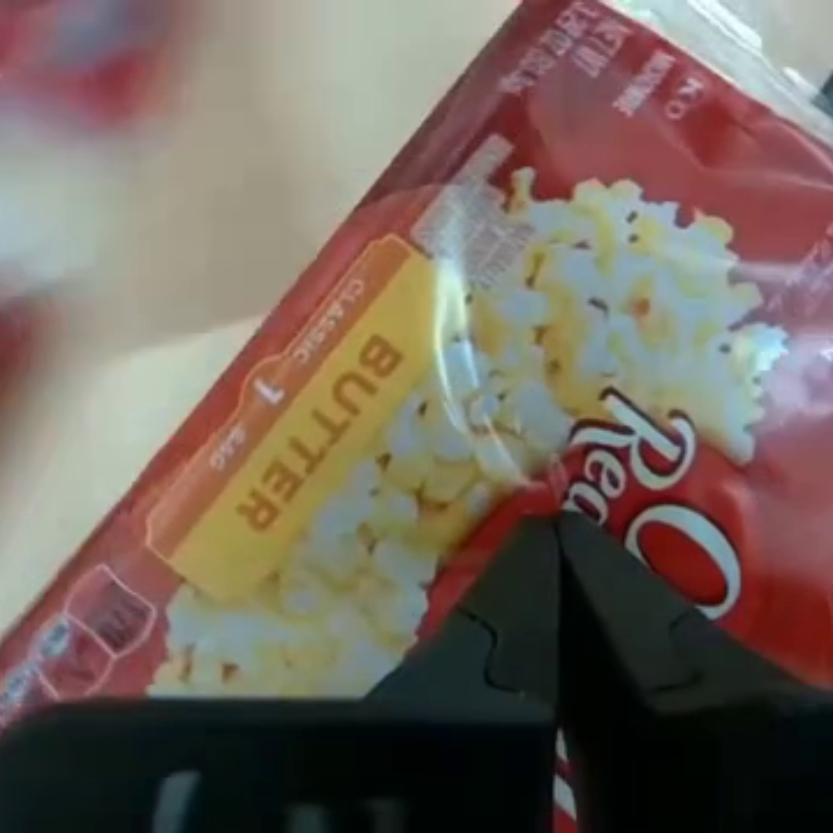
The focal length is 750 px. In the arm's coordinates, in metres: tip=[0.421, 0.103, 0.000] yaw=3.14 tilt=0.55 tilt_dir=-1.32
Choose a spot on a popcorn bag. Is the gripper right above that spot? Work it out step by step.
Popcorn bag: at (605, 440)
Spot straight below the gripper: (543, 547)
Offset right in the picture ≈ 0.009 m
Offset up in the picture ≈ 0.014 m
Picture right, in the arm's axes = (cos(yaw), sin(yaw)) = (cos(3.14), sin(3.14)) = (-1.000, 0.002)
Picture up, in the arm's axes = (-sin(yaw), cos(yaw)) = (-0.002, -1.000)
Move = offset right × picture right + offset up × picture up = 0.009 × (-1.000, 0.002) + 0.014 × (-0.002, -1.000) = (-0.009, -0.014) m
New position = tip + move = (0.421, 0.103) + (-0.009, -0.014) = (0.412, 0.089) m
Distance to move = √((-0.009)² + (-0.014)²) = 0.017 m
Lined up (within 0.02 m)? 0.017 < 0.02, so yes
